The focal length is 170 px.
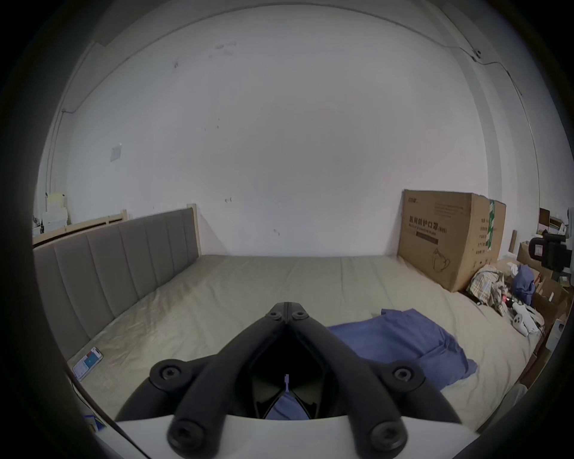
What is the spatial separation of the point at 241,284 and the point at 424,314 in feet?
2.652

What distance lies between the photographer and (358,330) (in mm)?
448

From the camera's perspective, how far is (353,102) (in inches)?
36.29

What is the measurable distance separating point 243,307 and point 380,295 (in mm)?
575

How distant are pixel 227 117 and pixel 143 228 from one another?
913 millimetres

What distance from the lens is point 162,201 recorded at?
3.684 feet

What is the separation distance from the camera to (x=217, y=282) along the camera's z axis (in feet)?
2.531

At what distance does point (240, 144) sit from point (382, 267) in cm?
120.9

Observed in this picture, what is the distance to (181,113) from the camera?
38.27 inches

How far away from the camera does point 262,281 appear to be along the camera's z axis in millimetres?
798

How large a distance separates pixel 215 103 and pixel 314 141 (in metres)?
0.805

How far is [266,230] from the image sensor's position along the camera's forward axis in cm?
113.7

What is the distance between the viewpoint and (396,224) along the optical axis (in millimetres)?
1090

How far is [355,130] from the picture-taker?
0.969 meters

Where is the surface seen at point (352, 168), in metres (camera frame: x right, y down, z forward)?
(0.430, -0.406, 1.028)

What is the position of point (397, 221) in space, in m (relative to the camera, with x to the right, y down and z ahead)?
(0.816, -0.065, 1.084)

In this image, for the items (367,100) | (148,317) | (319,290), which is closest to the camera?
(148,317)

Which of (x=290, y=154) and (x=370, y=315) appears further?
(x=290, y=154)

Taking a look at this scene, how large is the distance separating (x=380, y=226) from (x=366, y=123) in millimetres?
746

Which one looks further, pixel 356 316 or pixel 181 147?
pixel 181 147

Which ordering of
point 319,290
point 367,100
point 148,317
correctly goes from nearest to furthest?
point 148,317
point 319,290
point 367,100

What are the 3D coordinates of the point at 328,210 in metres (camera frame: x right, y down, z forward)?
(0.272, -0.131, 1.091)

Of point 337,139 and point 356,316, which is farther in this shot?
point 337,139
